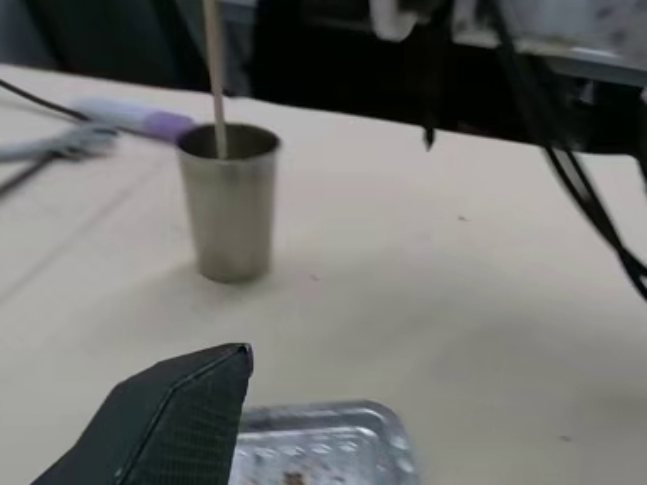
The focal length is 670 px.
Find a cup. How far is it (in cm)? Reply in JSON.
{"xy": [230, 191], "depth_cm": 37.5}
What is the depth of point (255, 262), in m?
0.417
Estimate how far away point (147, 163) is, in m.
0.556
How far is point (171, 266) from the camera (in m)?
0.432
